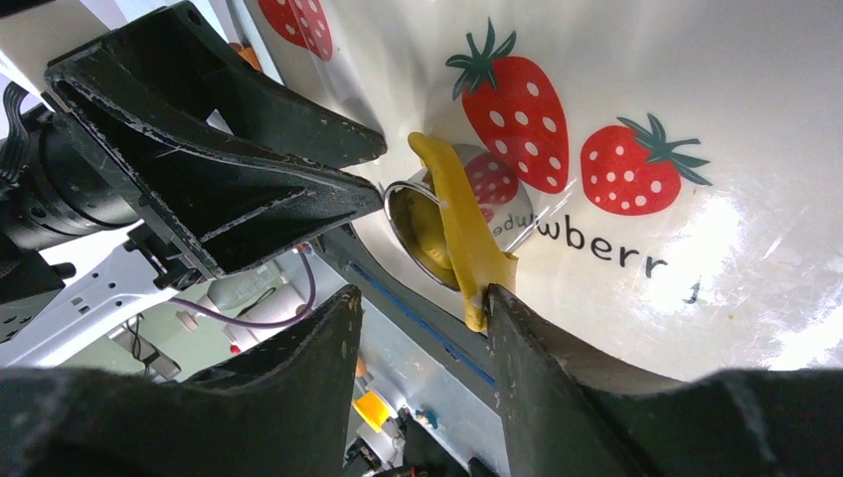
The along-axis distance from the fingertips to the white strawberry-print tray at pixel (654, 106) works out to 2.1 cm.
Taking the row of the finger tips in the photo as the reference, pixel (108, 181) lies above it.
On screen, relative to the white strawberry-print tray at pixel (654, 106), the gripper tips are lower.
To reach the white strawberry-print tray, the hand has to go right.
